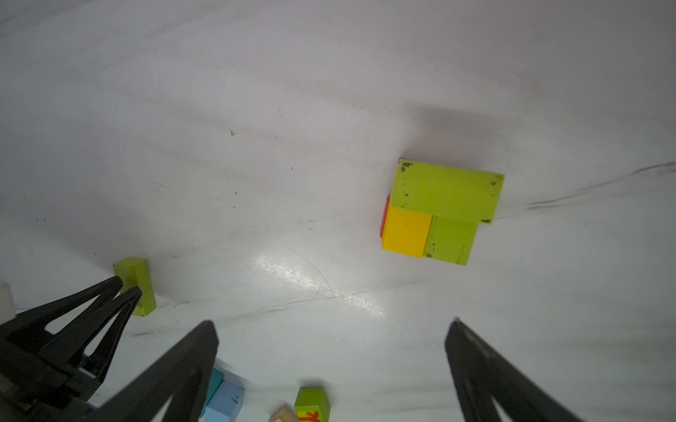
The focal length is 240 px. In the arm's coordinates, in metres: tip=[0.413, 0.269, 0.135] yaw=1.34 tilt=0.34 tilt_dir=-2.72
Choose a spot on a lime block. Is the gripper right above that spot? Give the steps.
Lime block: at (451, 239)
Spot straight below the gripper: (356, 232)
Error right in the image ~ 0.070 m
Error up in the image ~ 0.009 m (measured parallel to the ground, though from here the point appears below the landing spot)
Image right, in the arm's axes = (cos(yaw), sin(yaw)) = (cos(1.34), sin(1.34)) = (0.229, 0.973)
Image up, in the arm's axes = (-sin(yaw), cos(yaw)) = (-0.973, 0.229)
Move = error right * image right + error up * image up = 0.070 * (0.229, 0.973) + 0.009 * (-0.973, 0.229) = (0.007, 0.070) m
Target = tip + move = (0.413, 0.269) + (0.007, 0.070) = (0.420, 0.339) m
Distance to move = sqrt(0.007**2 + 0.070**2) = 0.070 m
Lined up (within 0.02 m)? 0.070 >= 0.02, so no
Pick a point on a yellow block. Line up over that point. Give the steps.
Yellow block: at (406, 234)
Spot straight below the gripper: (356, 232)
Error right in the image ~ 0.038 m
Error up in the image ~ 0.011 m
Image right, in the arm's axes = (cos(yaw), sin(yaw)) = (cos(1.34), sin(1.34)) = (0.229, 0.973)
Image up, in the arm's axes = (-sin(yaw), cos(yaw)) = (-0.973, 0.229)
Move = error right * image right + error up * image up = 0.038 * (0.229, 0.973) + 0.011 * (-0.973, 0.229) = (-0.002, 0.039) m
Target = tip + move = (0.413, 0.269) + (-0.002, 0.039) = (0.411, 0.308) m
Distance to move = sqrt((-0.002)**2 + 0.039**2) = 0.039 m
Lined up already (within 0.02 m)? 0.039 >= 0.02, so no
